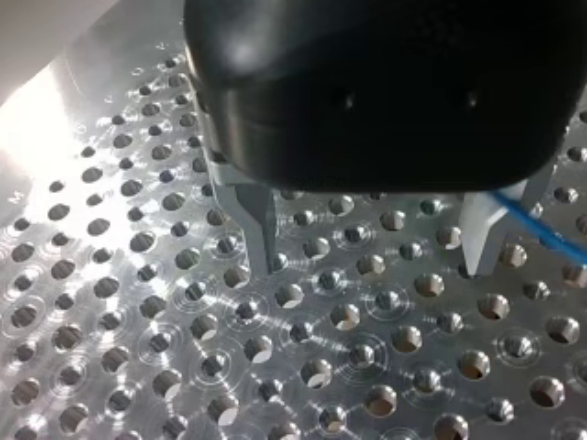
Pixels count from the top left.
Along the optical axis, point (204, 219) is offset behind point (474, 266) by four centimetres.
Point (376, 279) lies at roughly eighteen centimetres from the camera.
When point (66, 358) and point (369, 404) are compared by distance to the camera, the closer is point (369, 404).
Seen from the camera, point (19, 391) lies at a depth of eighteen centimetres.
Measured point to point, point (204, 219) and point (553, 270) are twelve centimetres apart.
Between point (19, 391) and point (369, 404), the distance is eleven centimetres.
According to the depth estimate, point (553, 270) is seventeen centimetres from the camera.
